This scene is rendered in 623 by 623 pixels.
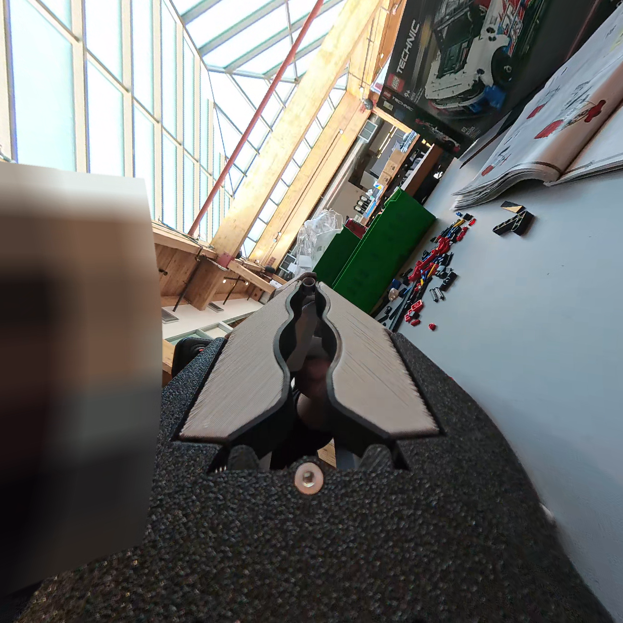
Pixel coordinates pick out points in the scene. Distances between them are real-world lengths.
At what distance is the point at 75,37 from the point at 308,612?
5.652 m

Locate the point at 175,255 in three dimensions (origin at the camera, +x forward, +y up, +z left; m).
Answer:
(4.827, 1.040, 2.514)

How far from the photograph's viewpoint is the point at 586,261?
161mm

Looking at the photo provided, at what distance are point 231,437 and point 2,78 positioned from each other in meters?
4.611

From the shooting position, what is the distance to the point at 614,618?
7.9 cm

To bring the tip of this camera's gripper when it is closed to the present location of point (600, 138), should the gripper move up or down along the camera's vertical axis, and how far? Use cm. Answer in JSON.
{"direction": "up", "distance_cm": 12.1}

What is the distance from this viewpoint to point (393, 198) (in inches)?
25.43

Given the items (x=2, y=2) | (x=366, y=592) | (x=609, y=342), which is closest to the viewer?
(x=366, y=592)

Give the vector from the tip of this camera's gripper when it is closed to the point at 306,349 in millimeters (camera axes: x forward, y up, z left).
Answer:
(18, -39, 3)

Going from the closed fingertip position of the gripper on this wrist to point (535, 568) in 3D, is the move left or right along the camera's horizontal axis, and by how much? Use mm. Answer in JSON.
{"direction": "right", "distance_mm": 36}

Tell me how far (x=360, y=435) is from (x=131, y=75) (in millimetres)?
6398

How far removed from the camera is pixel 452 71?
499 mm

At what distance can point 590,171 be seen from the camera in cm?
19.4

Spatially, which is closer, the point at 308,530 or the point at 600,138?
the point at 308,530

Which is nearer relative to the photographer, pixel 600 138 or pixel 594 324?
pixel 594 324

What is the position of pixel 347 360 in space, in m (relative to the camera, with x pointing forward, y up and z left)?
(0.085, -0.016, -0.012)

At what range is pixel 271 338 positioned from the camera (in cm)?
9.4

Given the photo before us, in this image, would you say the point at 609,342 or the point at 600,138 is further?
the point at 600,138

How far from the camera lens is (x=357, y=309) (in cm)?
11.1

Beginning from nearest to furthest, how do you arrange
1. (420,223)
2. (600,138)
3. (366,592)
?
(366,592) → (600,138) → (420,223)

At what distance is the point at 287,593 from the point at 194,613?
0.52 inches

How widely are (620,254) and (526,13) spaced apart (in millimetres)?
458

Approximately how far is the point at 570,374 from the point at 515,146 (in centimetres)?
33.5

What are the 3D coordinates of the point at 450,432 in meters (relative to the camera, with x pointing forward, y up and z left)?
(0.064, -0.030, -0.034)

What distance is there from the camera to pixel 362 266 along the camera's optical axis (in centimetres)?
58.2

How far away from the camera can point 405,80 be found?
577 millimetres

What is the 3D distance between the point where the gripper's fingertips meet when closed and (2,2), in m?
4.866
